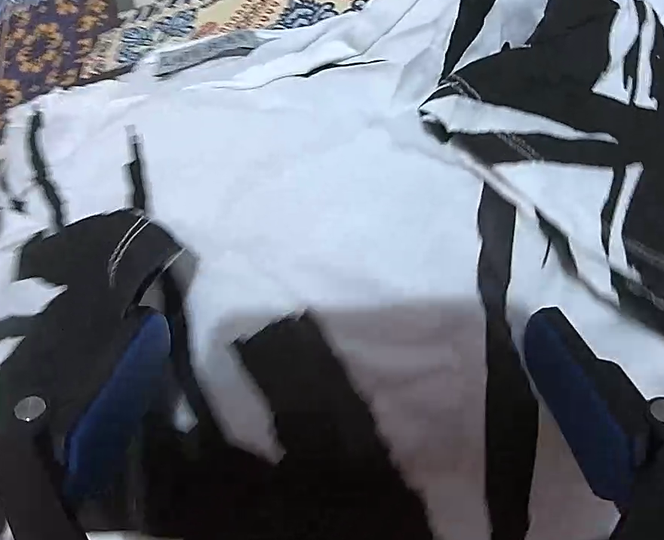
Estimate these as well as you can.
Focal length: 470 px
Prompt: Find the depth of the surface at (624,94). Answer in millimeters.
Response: 131

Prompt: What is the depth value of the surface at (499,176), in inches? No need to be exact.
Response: 5

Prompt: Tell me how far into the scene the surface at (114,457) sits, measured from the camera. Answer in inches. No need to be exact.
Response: 3

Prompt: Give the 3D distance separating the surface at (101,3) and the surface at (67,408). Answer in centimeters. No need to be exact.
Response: 29

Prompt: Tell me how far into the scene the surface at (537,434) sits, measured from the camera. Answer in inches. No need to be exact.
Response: 4

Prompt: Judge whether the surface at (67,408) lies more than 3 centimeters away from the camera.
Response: Yes.

